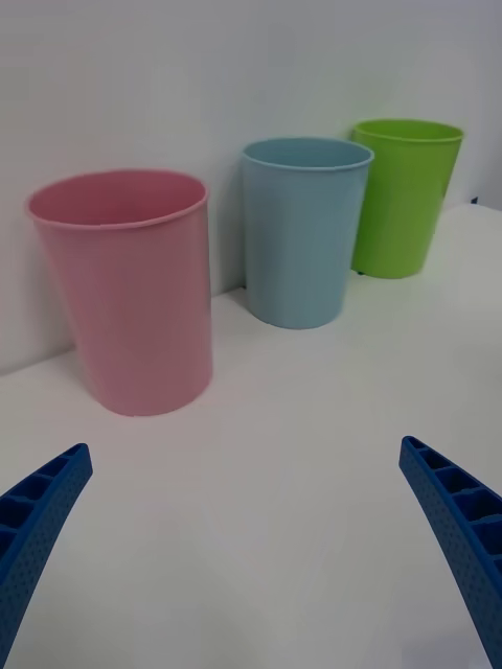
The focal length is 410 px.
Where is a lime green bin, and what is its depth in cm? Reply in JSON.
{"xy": [402, 198], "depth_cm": 61.9}
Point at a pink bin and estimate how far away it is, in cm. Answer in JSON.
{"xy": [131, 292], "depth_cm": 35.8}
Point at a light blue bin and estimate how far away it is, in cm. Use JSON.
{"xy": [303, 235], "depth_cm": 49.8}
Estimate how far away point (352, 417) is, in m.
0.450
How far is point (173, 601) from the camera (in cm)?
30.4
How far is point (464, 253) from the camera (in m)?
0.778
